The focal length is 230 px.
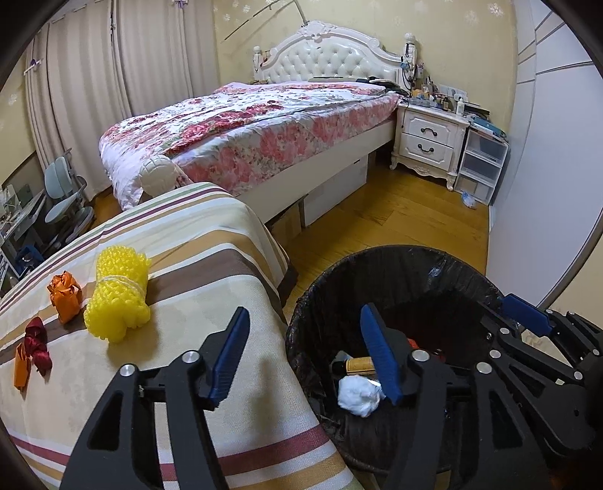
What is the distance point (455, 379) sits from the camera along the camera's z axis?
6.0cm

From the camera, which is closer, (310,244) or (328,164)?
(328,164)

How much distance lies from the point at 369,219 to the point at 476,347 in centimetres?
106.3

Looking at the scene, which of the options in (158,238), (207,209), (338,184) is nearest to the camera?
(158,238)

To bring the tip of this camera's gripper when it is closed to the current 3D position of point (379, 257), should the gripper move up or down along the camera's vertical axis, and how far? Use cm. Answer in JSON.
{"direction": "up", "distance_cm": 3.0}

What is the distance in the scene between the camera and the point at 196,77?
204.0cm

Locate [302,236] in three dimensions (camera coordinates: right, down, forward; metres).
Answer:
(-0.012, -0.087, 1.155)

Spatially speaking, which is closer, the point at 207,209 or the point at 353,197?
the point at 207,209

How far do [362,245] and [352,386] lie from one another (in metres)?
0.899

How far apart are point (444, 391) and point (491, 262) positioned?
1.180 m

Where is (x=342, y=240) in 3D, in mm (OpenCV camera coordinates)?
(184, -65, 1124)

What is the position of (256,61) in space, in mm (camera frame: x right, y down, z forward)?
(-586, -2346, 2047)

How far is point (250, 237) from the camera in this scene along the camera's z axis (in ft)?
0.776

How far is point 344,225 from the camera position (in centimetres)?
120.6

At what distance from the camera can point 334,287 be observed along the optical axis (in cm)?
26.7

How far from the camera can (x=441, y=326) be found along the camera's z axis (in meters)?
0.269

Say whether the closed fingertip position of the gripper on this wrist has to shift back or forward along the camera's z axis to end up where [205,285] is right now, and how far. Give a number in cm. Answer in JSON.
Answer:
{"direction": "forward", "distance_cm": 3.6}

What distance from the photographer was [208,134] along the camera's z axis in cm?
54.0

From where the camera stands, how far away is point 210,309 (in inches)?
5.96

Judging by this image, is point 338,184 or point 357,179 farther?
point 357,179

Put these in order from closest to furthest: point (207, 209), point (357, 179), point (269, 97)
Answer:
point (207, 209)
point (269, 97)
point (357, 179)

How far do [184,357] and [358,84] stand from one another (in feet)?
5.531

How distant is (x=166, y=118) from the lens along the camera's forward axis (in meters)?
0.968

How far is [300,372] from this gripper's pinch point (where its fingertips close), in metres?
0.082

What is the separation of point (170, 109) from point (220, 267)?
2.098 metres

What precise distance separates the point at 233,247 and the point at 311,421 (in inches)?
5.90

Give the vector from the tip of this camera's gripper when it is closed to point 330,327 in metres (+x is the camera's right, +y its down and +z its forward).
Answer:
(0.033, 0.058, 0.150)
